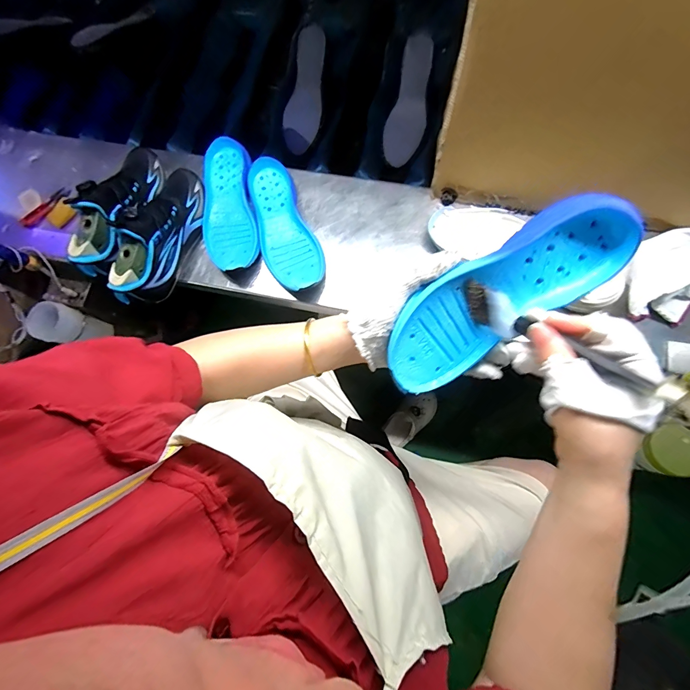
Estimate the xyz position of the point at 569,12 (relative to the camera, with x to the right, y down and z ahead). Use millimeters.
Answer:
(226, -335, 360)

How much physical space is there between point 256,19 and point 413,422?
111.0cm

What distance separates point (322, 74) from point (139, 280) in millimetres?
499

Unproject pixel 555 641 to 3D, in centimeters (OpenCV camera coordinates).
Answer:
(15.7, 22.1, 26.7)

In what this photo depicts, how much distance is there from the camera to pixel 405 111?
65.4 centimetres

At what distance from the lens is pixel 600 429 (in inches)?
9.49

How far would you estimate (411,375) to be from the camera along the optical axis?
33.8 cm

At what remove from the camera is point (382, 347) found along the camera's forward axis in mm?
344

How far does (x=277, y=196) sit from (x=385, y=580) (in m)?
0.564

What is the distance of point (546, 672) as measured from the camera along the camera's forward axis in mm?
268

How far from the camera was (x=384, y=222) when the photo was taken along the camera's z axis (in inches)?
23.54

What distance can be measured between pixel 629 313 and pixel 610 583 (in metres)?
0.384

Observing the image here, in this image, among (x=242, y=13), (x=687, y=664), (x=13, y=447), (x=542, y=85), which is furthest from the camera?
(x=687, y=664)

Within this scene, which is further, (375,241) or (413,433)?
(413,433)

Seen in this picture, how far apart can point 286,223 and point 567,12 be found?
0.418 m

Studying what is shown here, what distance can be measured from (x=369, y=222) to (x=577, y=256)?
35.6cm

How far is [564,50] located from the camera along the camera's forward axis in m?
0.392

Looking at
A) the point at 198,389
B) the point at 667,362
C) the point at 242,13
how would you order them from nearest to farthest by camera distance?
the point at 198,389 → the point at 667,362 → the point at 242,13

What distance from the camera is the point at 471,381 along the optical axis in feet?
3.894

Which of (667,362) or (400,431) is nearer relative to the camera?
(667,362)

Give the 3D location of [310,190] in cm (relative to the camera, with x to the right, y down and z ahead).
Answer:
(-5.9, -26.6, 61.7)

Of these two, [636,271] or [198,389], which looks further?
[636,271]

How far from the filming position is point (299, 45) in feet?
2.179
